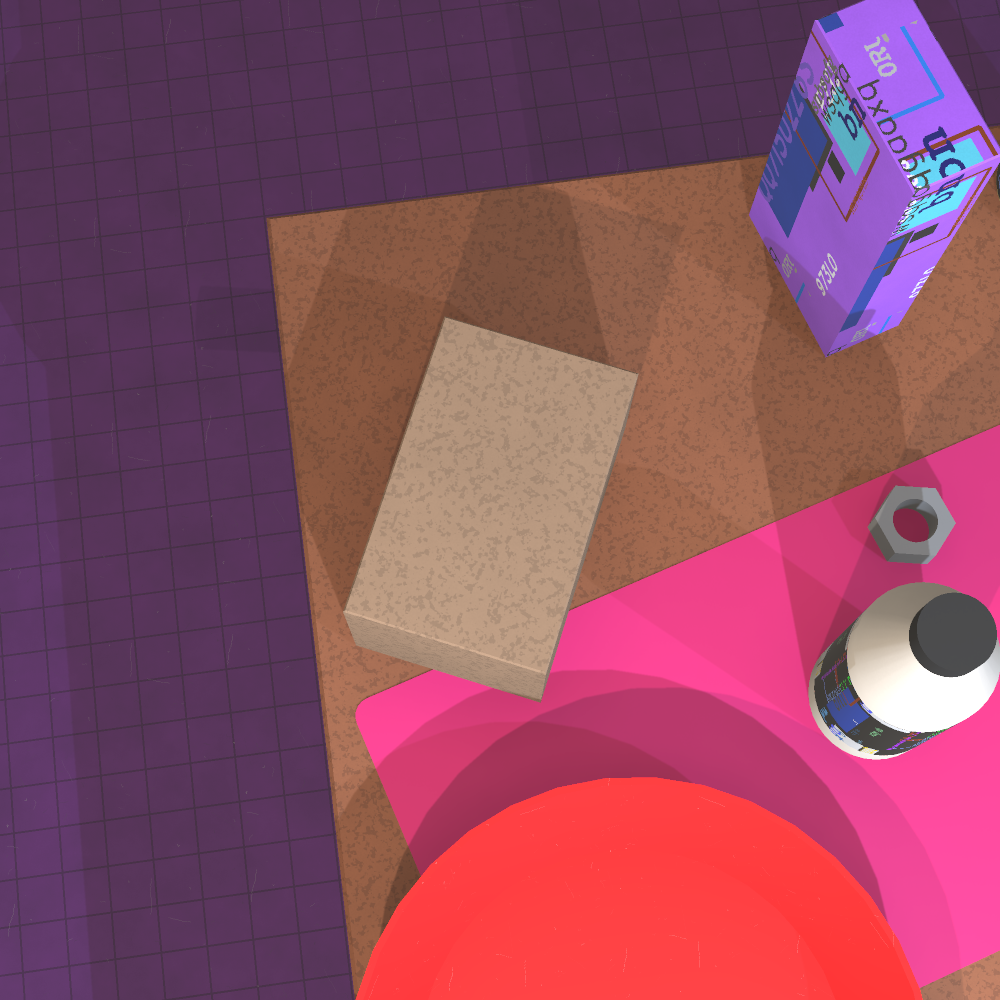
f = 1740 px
what's the real distance the bottle @ (x=905, y=671) to the point at (x=766, y=121)
Measure in centimeters. Digits only.
=> 114.6
Let me check the distance from the box @ (x=869, y=170) to the nut @ (x=918, y=503). Measure in centimeters. Digits only.
=> 18.0
Need depth of the bottle @ (x=905, y=671) from the camera. Measure in centimeters. Digits only.
=> 67.1
the depth at the point at (x=722, y=30) in centimeters? Digits only.
=> 175.0
Depth of the box @ (x=869, y=170) from the viewer in centimeters? Digits only.
=> 69.3
What's the camera depth reading for the nut @ (x=918, y=503) in centimeters? Digits only.
=> 80.6
